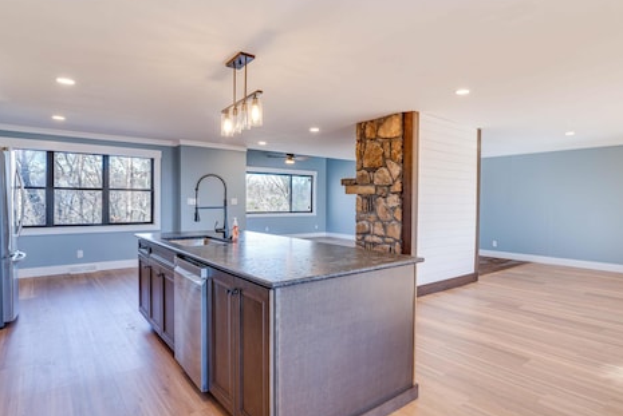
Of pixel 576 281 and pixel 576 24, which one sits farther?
pixel 576 281

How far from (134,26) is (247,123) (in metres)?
0.88

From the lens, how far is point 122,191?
269 inches

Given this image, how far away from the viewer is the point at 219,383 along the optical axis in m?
2.28

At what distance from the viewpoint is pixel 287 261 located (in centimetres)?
225

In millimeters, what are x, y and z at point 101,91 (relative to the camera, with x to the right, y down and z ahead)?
(-2075, -1165, 3857)

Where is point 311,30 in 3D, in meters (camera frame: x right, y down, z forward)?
(0.01, -1.11, 2.30)

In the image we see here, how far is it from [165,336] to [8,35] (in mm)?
2397

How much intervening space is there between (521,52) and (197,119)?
3.95 meters

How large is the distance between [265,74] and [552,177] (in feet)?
21.1

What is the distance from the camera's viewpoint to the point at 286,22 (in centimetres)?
221

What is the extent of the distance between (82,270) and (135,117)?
3.06m

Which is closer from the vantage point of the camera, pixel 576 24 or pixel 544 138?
pixel 576 24

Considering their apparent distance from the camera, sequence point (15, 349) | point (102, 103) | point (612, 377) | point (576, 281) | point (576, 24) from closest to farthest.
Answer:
point (576, 24)
point (612, 377)
point (15, 349)
point (102, 103)
point (576, 281)

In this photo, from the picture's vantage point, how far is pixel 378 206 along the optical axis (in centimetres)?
483

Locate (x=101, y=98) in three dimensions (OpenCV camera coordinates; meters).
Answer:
(-2.21, -1.17, 4.11)

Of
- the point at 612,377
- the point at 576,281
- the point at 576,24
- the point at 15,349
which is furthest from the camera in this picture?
the point at 576,281

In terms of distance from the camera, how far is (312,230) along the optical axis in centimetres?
1086

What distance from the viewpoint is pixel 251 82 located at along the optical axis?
3417 millimetres

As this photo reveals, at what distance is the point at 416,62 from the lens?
279 centimetres

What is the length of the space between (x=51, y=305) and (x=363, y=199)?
3947mm

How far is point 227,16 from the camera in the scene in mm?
2188
